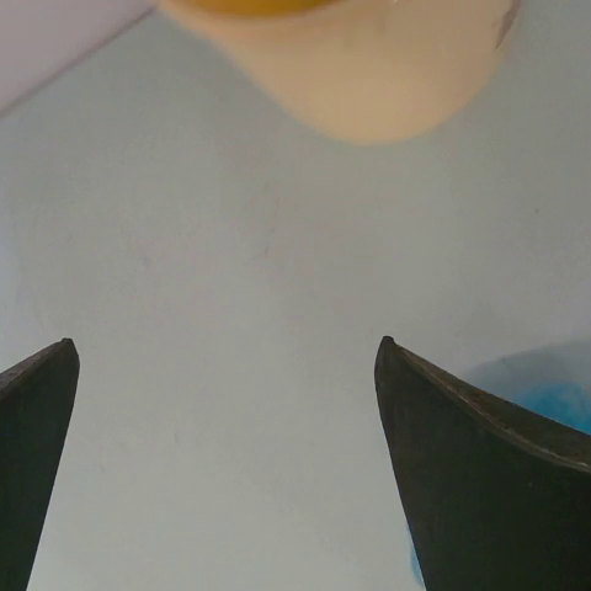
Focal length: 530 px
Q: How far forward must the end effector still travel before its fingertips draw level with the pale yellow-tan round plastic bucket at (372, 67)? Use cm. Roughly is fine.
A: 21
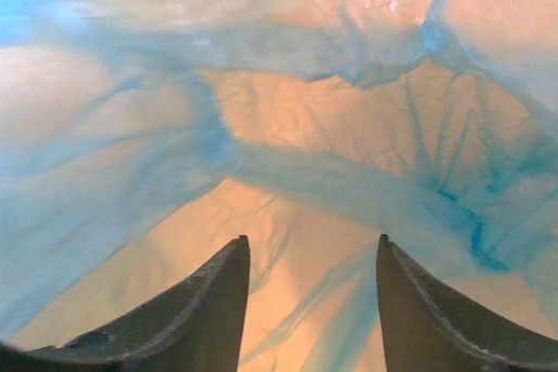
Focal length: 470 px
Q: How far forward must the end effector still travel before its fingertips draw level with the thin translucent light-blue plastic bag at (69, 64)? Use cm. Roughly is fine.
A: 14
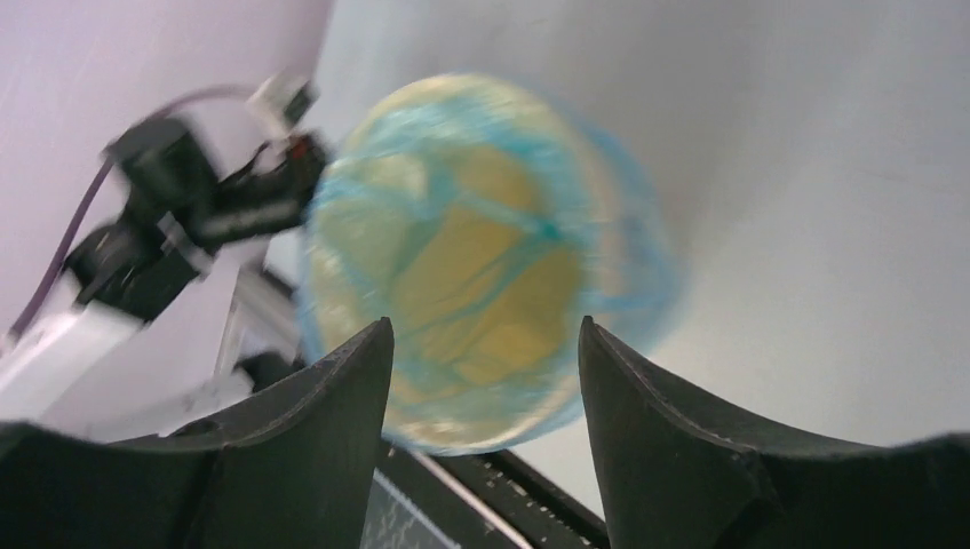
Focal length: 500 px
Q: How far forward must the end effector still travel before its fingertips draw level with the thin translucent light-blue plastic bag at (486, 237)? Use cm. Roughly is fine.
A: 14
